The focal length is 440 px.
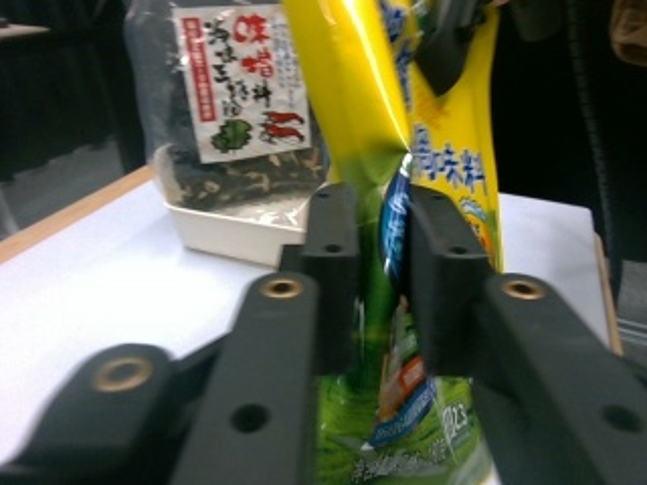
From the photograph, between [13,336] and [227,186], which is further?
[227,186]

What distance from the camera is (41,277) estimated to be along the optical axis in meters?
0.395

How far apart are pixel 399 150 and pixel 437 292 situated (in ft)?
0.133

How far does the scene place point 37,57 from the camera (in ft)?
6.765

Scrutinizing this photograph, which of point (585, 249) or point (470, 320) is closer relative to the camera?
point (470, 320)

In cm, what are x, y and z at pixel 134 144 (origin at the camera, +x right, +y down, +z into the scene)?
(-60.1, -31.3, 143.1)

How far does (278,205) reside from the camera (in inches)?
16.80

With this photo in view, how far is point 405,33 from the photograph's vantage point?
0.133 meters

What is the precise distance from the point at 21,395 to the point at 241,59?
28.7 cm

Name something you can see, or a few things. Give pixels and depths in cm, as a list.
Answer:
- glossy yellow drink pouch (354, 91): 9.8 cm

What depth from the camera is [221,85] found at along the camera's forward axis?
1.194ft

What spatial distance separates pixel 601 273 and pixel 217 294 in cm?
33.4

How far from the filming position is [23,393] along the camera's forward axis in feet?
0.949

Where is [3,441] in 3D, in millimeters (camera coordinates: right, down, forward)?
(-184, 114, 260)

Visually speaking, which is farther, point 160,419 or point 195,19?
point 195,19

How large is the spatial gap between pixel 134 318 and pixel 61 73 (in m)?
2.311

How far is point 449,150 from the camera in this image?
0.572 feet

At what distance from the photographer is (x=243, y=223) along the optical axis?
364 millimetres
